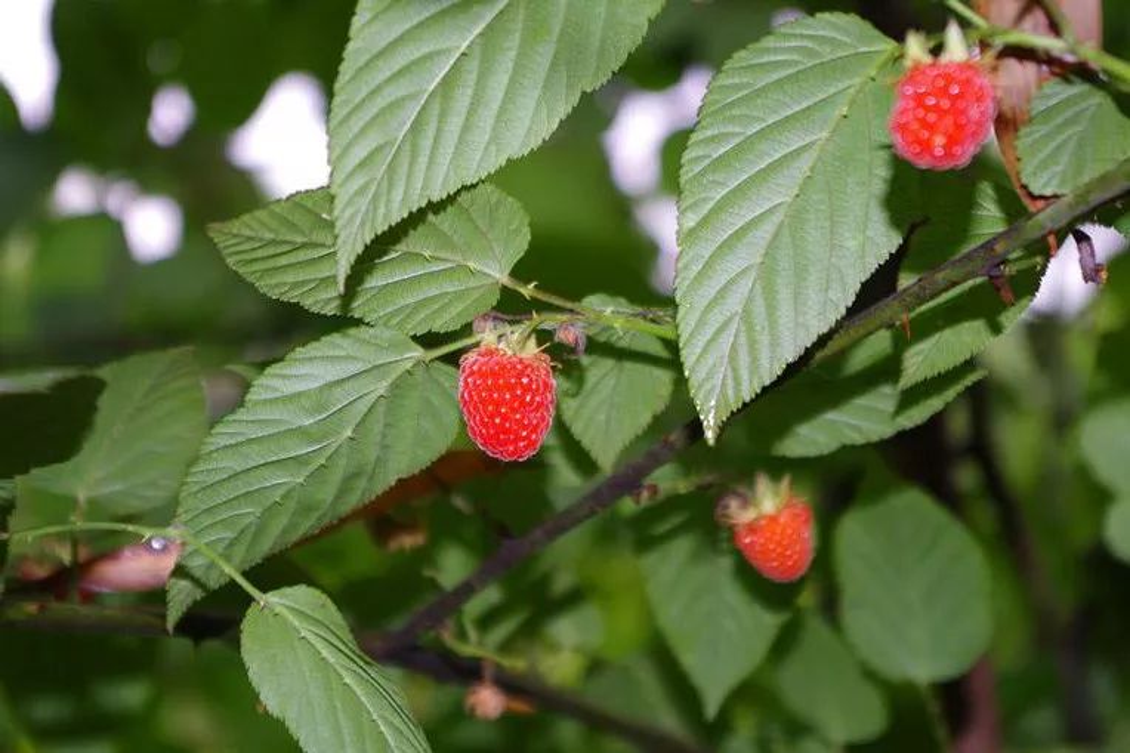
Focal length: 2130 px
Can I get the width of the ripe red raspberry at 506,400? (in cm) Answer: About 1.4 centimetres.
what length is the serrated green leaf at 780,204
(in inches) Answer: 2.5 inches, roughly.
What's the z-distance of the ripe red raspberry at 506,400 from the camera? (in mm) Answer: Close to 322 millimetres.
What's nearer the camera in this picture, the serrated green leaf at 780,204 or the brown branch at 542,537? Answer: Closer: the serrated green leaf
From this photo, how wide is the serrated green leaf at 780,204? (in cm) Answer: Looks like 3.2 centimetres.
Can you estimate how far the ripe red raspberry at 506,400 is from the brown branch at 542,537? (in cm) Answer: ~4.5 centimetres
